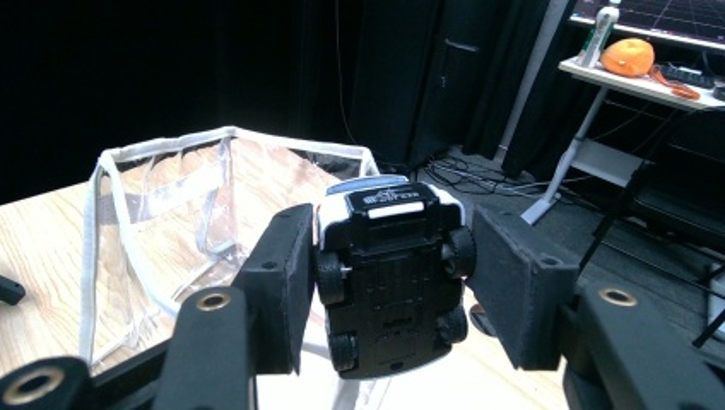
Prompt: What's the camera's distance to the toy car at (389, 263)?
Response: Roughly 9cm.

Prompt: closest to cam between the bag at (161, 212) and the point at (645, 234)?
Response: Going with the bag at (161, 212).

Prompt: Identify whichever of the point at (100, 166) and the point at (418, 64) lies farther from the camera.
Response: That's the point at (418, 64).

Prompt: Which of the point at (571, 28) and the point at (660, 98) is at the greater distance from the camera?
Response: My answer is the point at (571, 28).

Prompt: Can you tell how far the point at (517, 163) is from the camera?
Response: Roughly 200cm.

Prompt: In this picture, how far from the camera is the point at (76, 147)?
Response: About 121cm.

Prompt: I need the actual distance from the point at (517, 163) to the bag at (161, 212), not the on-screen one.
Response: That's roughly 196cm.

